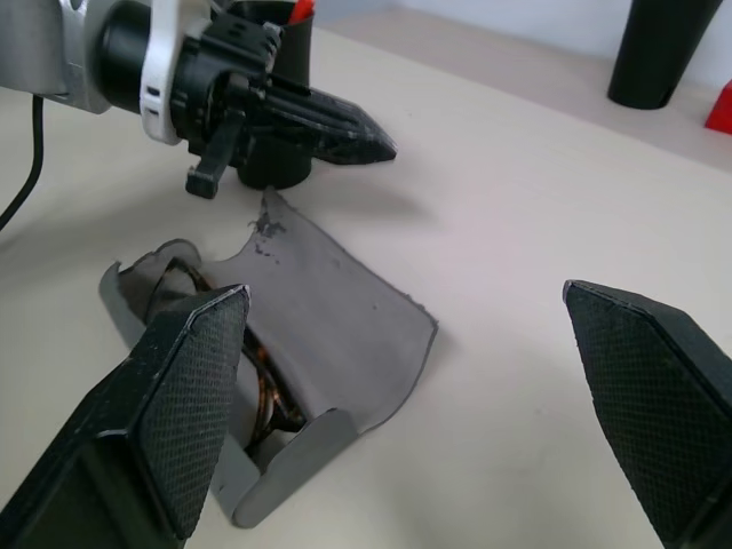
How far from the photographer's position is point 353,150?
0.24 metres

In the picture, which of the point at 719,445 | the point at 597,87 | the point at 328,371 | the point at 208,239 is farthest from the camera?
the point at 597,87

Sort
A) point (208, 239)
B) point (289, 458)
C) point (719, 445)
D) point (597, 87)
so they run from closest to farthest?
point (719, 445), point (289, 458), point (208, 239), point (597, 87)

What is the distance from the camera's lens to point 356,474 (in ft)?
0.60

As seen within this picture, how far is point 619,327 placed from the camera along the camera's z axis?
0.263 feet

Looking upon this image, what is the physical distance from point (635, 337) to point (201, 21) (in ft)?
0.75

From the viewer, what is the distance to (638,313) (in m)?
0.08

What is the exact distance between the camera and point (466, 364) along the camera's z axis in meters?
0.21

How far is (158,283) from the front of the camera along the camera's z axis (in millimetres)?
238

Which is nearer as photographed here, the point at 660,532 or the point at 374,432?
the point at 660,532

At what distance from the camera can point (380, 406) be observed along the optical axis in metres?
0.20

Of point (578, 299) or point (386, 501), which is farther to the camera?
point (386, 501)

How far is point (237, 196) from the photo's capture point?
331 millimetres

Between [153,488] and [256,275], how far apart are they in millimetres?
214

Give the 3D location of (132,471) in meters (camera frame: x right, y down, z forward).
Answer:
(-0.030, 0.026, 0.058)

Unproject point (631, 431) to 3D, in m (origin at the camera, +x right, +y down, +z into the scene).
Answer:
(0.046, 0.027, 0.076)

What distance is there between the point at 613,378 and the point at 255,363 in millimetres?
166

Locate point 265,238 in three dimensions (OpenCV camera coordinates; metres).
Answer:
(-0.060, -0.023, 0.291)

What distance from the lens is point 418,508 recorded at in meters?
0.17

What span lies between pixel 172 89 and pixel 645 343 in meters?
0.21

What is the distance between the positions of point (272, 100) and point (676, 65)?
420 millimetres

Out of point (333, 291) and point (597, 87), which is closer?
point (333, 291)

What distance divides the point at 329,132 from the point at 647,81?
38.5 centimetres
